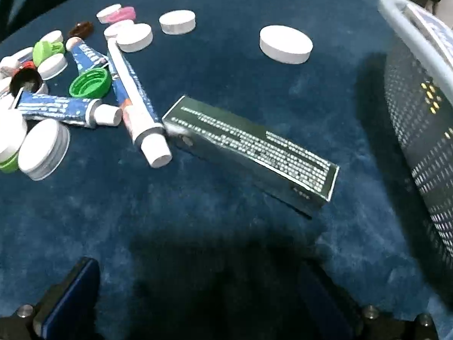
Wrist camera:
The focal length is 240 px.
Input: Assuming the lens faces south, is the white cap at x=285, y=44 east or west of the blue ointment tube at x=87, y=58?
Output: west
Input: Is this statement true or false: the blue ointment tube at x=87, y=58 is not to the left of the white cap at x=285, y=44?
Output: false
